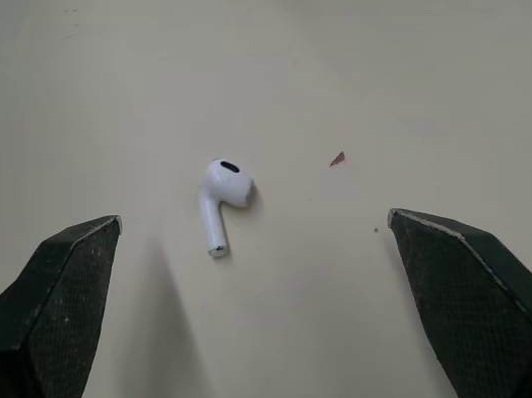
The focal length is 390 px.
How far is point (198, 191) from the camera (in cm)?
13.5
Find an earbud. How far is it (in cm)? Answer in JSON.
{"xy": [224, 182], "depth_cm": 13.1}
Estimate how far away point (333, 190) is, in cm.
12.8
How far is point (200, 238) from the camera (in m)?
0.13
